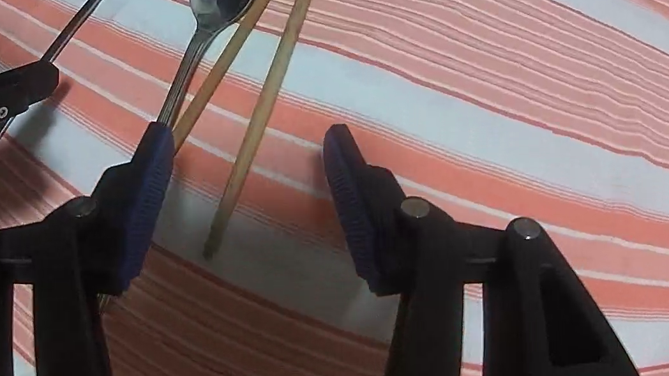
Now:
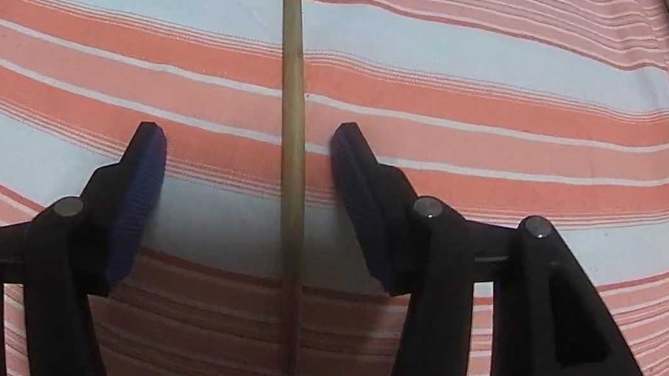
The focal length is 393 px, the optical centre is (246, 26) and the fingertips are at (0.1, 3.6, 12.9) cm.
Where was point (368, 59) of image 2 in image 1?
[642, 206]
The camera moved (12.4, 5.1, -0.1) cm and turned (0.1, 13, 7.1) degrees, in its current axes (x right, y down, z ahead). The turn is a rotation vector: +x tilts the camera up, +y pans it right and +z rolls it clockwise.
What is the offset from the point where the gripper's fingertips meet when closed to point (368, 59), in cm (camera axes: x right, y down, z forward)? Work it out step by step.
Match in image 1: (642, 206)
Lens distortion: too large to triangulate
Depth ≈ 14.1 cm
Right of the camera = (x − centre x) × depth / focal length = (368 − 246) × 14.1 / 393 = 4.4 cm
Down from the camera = (y − centre y) × depth / focal length = (59 − 26) × 14.1 / 393 = 1.2 cm
Offset = (right, down, depth) − fingertips = (4.4, 1.2, 14.1) − (0.1, 3.6, 12.9) = (4.3, -2.4, 1.2) cm
Between the fingers? no
